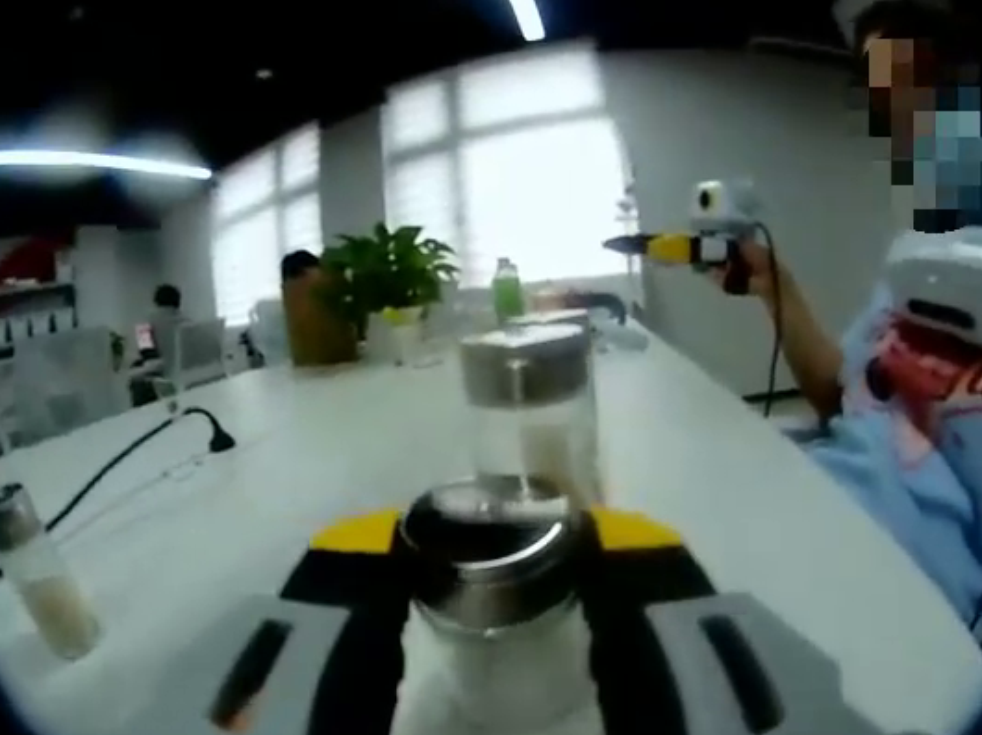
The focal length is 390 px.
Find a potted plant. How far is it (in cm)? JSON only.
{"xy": [390, 273], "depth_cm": 93.2}
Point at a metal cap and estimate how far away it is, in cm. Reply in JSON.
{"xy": [517, 365], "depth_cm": 14.6}
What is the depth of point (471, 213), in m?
2.582
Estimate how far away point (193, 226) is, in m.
3.398
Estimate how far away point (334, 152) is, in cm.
277.4
